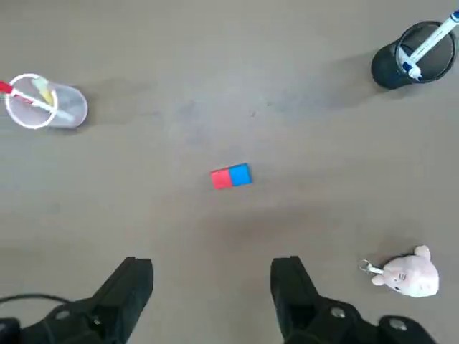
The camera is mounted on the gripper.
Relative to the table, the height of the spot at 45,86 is 95 mm.
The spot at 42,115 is 49 mm above the table.
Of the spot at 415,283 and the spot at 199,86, the spot at 199,86 is lower.
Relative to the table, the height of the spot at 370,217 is 0 mm.
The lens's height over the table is 552 mm.
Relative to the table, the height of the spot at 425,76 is 79 mm.
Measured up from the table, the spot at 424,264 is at 46 mm.
